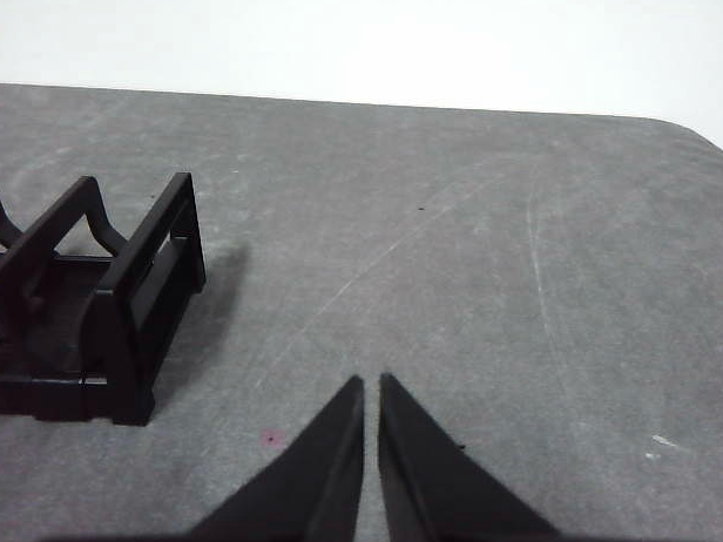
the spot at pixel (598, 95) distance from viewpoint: 67.1 centimetres.
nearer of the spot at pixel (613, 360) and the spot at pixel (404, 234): The spot at pixel (613, 360).
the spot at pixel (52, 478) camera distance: 23.0 centimetres.
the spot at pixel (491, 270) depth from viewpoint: 37.8 centimetres.
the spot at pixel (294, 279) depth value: 35.8 centimetres.
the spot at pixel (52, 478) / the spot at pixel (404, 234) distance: 27.6 centimetres.
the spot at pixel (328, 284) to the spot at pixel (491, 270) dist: 11.8 centimetres.
